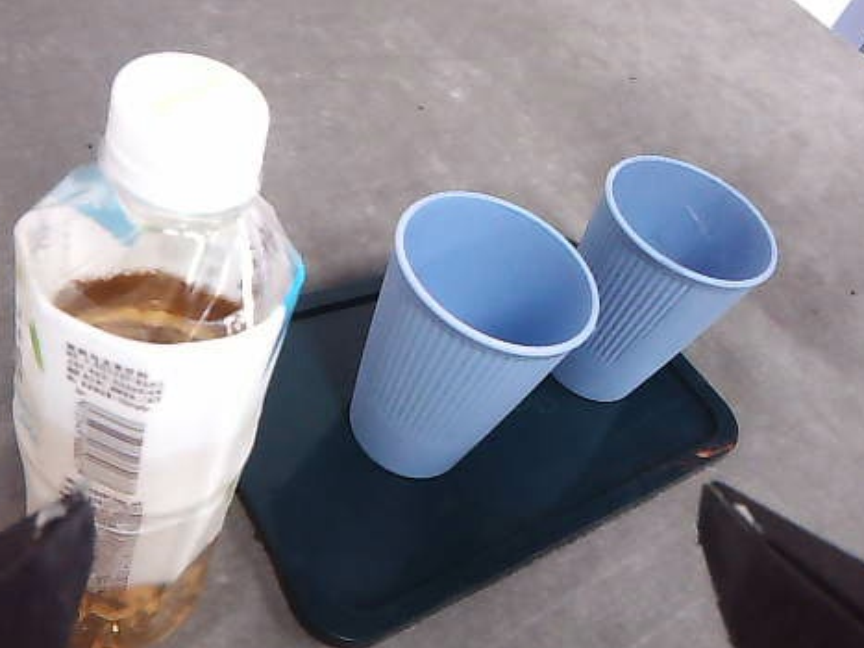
In a photo editor, should I drag the blue cup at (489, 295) right or left to bring it horizontally closer to the white cap at (189, 119)?
A: right
B: left
B
If the blue cup had been mistakenly moved to exactly where the white cap at (189, 119) is, which way would it need to go back in the image, left or right?
A: right
B: left
A
Does the blue cup fail to be farther from the camera than the white cap at (189, 119)?
A: yes
B: no
B
Does the white cap at (189, 119) miss out on being the less distant of it and the blue cup from the lens?
A: no
B: yes
A
